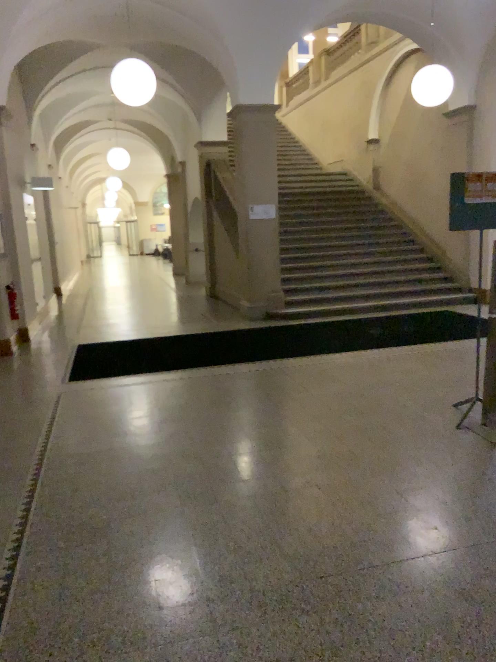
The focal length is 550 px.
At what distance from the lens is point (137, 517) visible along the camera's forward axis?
116 inches

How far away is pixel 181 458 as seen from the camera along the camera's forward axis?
368 centimetres

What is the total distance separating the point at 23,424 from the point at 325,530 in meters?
2.77

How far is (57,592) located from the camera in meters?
2.36

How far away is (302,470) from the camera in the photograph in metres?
3.41

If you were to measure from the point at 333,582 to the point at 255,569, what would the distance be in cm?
35

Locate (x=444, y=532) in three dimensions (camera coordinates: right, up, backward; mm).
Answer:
(957, -1012, -2672)

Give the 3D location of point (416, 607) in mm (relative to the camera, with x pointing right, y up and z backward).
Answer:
(671, -1126, -2188)

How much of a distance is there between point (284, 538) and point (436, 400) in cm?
231

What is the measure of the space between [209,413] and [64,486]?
56.0 inches

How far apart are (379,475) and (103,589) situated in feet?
5.59

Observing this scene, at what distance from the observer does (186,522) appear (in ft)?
9.43

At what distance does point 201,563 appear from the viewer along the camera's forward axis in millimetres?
2514

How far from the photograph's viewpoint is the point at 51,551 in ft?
8.79

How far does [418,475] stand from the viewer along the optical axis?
10.7 ft

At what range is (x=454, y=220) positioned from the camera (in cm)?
388

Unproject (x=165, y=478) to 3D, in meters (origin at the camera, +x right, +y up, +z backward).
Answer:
(-0.50, -0.95, -3.39)
